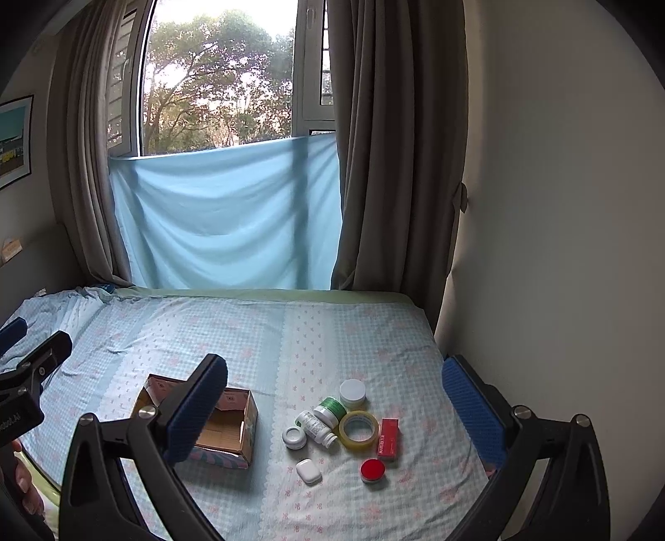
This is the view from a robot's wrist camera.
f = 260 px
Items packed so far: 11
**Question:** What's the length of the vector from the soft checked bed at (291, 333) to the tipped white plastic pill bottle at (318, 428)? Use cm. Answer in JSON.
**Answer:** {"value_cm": 37.8}

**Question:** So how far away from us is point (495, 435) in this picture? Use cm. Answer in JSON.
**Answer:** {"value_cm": 6.2}

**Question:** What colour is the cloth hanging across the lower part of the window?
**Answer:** Light blue

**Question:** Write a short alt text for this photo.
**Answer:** A gripper reaches over a bed with an open box and a group of small household items on it.

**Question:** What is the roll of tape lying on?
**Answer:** The roll of tape is lying on the bed.

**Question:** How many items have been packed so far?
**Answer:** So far, 11 items have been packed.

